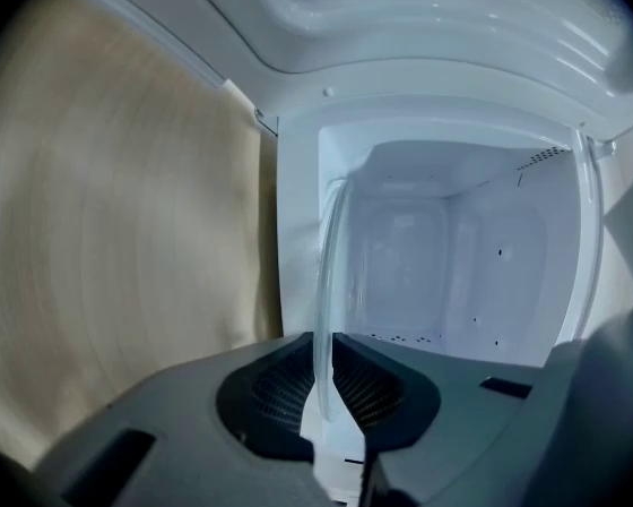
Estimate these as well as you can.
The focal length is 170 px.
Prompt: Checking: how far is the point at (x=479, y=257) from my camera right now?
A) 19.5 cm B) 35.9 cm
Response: A

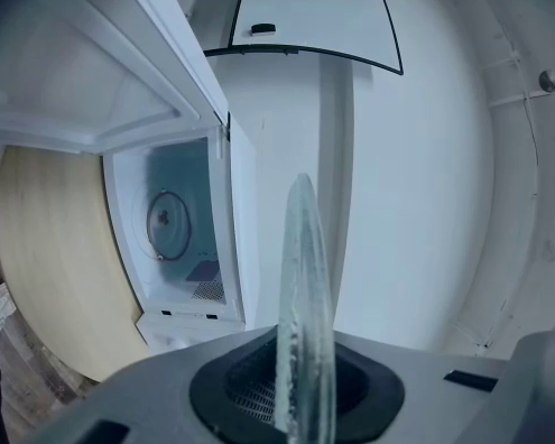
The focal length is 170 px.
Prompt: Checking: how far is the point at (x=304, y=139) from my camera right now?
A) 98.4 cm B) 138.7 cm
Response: A

